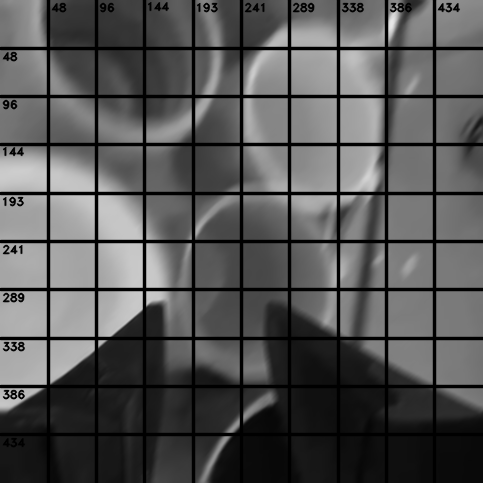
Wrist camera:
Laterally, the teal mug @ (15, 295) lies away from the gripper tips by 11 cm left.
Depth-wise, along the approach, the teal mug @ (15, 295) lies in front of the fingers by 13 cm.
